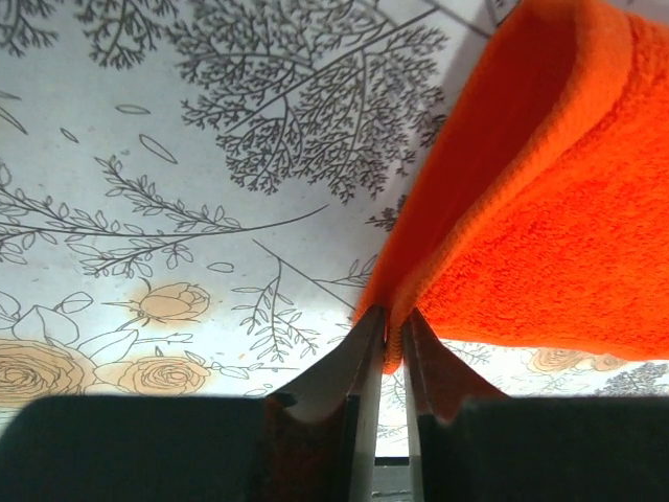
Q1. how far is the orange towel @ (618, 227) off the gripper centerline, left or right, in centimetres? Answer in a sentence.
A1. That's 7.6 centimetres right.

Q2. Quick check: fingertips to the orange towel, along the approach axis, how far, in centimetres? Tell me briefly.
A2. Approx. 2.4 centimetres.

